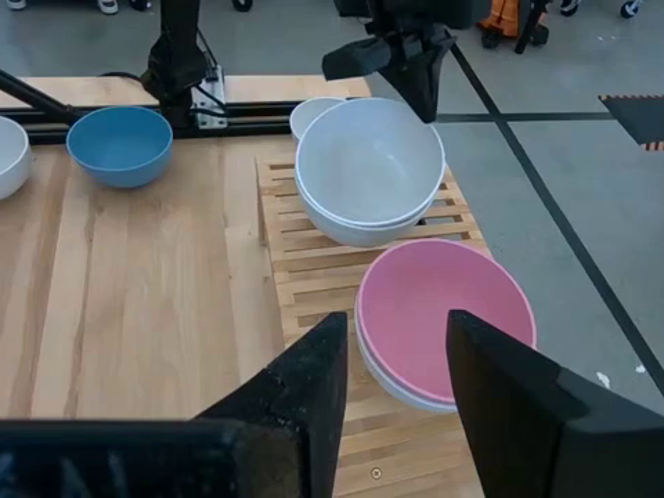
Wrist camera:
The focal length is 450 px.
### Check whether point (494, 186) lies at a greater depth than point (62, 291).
yes

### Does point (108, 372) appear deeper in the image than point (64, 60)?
no

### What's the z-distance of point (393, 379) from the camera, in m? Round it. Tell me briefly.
0.3 meters.

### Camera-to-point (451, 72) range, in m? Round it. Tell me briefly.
I'd estimate 2.6 meters.

